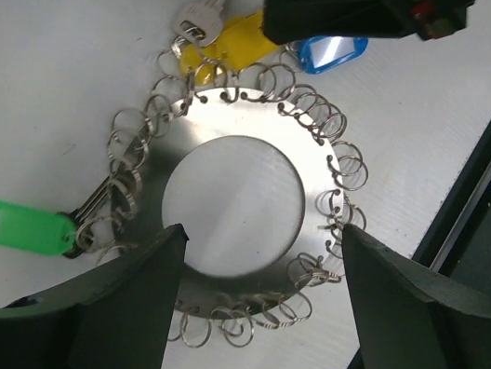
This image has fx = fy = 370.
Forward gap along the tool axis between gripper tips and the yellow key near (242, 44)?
4.2 in from the fingertips.
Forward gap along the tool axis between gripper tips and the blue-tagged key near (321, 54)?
4.5 in from the fingertips.
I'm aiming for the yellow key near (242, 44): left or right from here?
Left, no doubt.
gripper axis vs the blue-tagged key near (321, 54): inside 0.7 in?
no
